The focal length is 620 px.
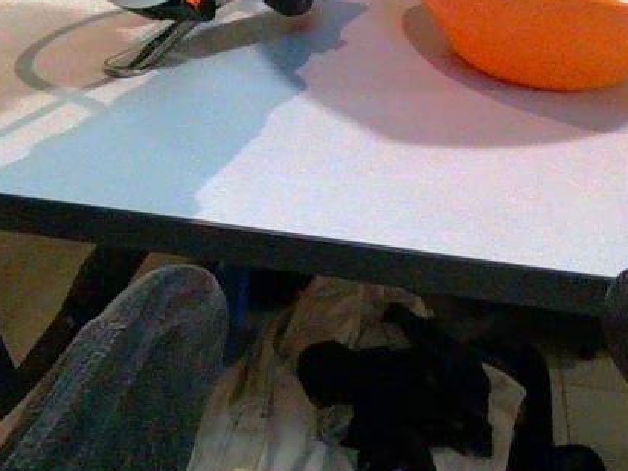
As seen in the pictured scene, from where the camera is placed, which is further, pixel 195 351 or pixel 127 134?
pixel 127 134

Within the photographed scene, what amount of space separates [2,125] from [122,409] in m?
0.217

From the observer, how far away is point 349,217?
0.678 feet

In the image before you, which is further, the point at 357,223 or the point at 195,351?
the point at 357,223

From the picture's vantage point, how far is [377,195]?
0.708ft

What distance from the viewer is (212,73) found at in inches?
11.37

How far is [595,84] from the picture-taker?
26.5 cm

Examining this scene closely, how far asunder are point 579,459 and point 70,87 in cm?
70.7

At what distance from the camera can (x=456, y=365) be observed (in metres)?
0.691

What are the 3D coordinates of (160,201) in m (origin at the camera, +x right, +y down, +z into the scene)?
(-0.051, -0.011, 0.212)

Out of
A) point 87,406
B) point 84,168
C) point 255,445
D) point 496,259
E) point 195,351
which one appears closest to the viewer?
point 87,406

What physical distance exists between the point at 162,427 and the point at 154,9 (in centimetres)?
23.9

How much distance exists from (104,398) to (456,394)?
2.131ft

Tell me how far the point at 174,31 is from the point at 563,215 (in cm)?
20.5

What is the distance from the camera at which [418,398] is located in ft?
2.173

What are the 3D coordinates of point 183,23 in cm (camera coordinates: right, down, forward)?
(-6.4, -10.5, 31.1)

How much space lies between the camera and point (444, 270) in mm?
190

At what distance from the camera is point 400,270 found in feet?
0.633

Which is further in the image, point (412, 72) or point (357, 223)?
point (412, 72)

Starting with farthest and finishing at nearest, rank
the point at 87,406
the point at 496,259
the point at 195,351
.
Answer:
the point at 496,259 > the point at 195,351 > the point at 87,406

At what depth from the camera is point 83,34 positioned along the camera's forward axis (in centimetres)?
32.2

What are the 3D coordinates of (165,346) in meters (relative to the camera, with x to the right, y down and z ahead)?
(-0.018, 0.014, 0.077)

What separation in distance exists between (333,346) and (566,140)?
1.595 feet
